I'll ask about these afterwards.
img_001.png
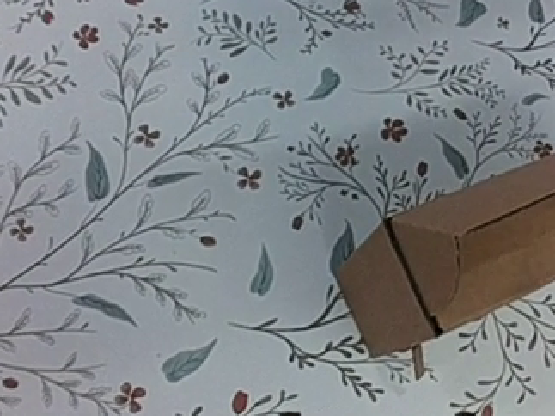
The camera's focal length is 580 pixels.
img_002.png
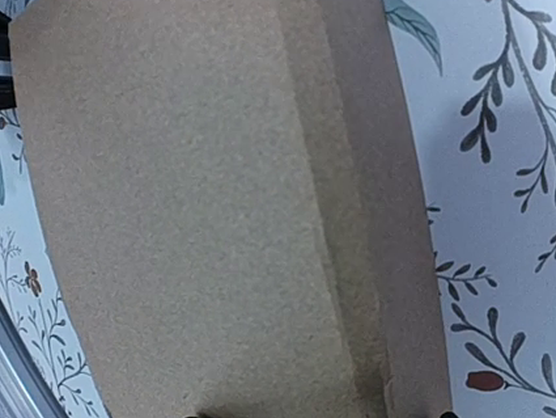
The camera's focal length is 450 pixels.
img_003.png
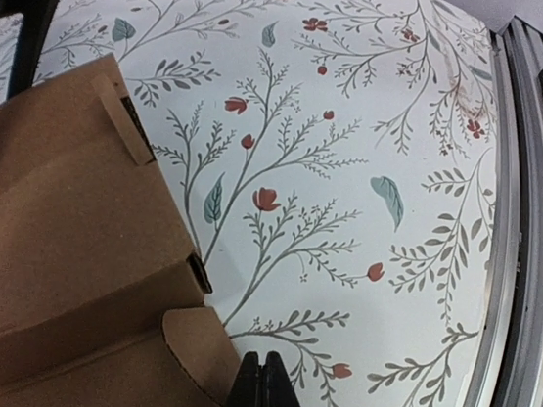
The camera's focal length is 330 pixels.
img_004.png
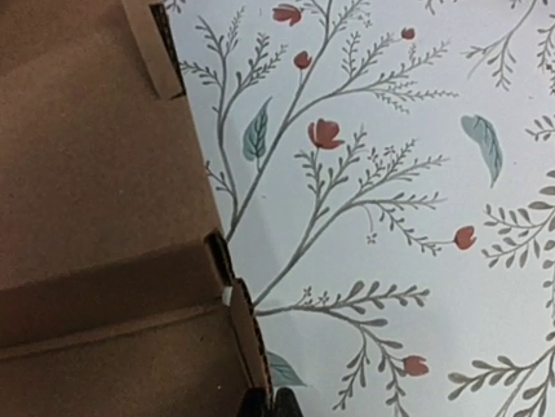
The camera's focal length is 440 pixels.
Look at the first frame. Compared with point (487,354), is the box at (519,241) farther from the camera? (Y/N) N
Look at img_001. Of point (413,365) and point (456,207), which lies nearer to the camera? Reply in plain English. When point (413,365) and point (456,207) are compared by distance to the camera, the closer is point (456,207).
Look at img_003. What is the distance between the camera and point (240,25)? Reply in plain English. Judging by eye, point (240,25) is 20.2 centimetres from the camera.
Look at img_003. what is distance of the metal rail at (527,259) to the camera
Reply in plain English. The distance from the camera to the metal rail at (527,259) is 16.5 centimetres.
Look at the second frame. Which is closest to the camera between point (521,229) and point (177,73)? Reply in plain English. For point (521,229) versus point (177,73), closer to the camera is point (177,73).
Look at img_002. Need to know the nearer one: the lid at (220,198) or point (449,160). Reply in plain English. Between the lid at (220,198) and point (449,160), the lens is nearest to the lid at (220,198).
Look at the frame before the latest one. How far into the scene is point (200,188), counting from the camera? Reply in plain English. Relative to the camera, point (200,188) sits at a depth of 14.6 centimetres.
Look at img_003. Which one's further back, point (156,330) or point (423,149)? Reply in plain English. Of point (156,330) and point (423,149), the one farther from the camera is point (423,149).
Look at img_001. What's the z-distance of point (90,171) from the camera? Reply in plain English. Along the camera's viewing axis, point (90,171) is 31.2 centimetres out.
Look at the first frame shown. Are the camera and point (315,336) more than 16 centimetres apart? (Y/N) Y
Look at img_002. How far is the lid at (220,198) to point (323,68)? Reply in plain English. The straight-line distance between the lid at (220,198) and point (323,68) is 2.8 centimetres.
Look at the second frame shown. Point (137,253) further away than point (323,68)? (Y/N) Y
